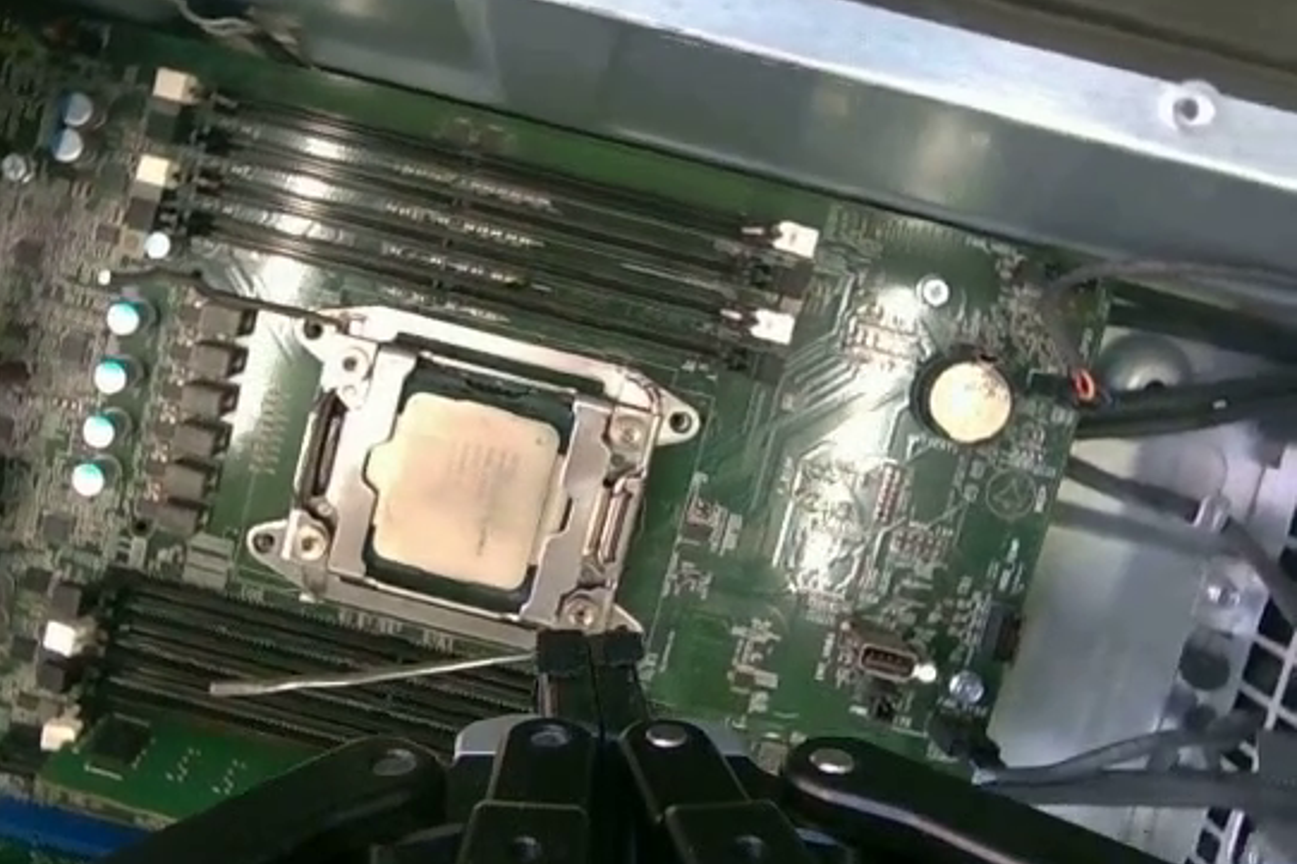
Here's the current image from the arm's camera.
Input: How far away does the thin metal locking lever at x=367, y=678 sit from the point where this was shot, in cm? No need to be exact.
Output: That's 24 centimeters.
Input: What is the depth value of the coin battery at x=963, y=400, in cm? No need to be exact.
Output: Looks like 23 centimeters.
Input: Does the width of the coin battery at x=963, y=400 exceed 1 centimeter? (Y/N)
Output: Y
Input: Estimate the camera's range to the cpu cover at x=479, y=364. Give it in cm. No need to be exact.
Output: Looks like 23 centimeters.
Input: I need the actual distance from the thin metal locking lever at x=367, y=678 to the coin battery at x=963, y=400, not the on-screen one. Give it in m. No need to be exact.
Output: It comes to 0.16 meters.
